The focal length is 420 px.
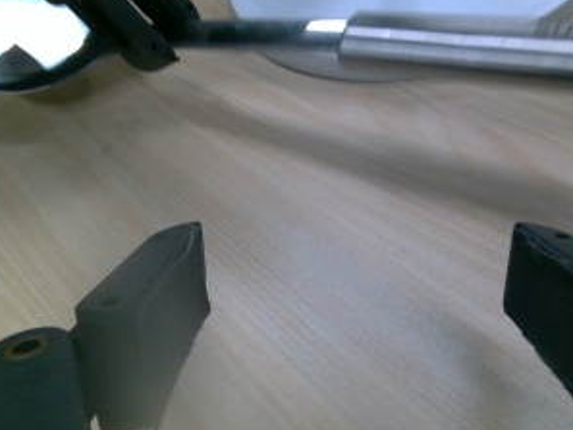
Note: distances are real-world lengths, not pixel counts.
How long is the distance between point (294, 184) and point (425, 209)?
54 mm

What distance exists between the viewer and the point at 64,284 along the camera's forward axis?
0.175 meters

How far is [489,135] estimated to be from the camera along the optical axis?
0.531ft

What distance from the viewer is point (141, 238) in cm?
17.8

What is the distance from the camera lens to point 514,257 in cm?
8.9

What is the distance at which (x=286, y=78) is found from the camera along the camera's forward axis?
0.213m

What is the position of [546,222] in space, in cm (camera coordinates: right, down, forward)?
(8.9, 0.3, 13.6)

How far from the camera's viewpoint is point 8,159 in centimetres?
23.2

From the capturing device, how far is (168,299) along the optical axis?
0.259 feet

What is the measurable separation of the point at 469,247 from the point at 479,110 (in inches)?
2.60

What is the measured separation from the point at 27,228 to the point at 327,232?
0.453 ft

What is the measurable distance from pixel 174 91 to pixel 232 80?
32 mm

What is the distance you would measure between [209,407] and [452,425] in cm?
7.3

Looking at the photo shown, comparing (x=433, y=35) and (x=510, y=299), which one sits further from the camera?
(x=433, y=35)

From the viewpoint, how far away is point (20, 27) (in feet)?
0.798

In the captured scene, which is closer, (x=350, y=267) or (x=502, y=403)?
(x=502, y=403)

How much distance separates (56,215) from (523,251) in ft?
0.627

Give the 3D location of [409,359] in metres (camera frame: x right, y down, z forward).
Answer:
(0.038, 0.044, 0.124)

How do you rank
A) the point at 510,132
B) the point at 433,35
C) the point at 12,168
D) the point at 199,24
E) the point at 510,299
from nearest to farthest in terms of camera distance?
1. the point at 510,299
2. the point at 433,35
3. the point at 510,132
4. the point at 199,24
5. the point at 12,168

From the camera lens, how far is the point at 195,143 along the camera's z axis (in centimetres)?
20.2

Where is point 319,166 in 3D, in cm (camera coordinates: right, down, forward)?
(1.4, -2.0, 17.5)

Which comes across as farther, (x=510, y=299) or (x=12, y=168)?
(x=12, y=168)

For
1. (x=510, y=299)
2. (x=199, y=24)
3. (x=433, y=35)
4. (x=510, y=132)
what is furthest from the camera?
(x=199, y=24)
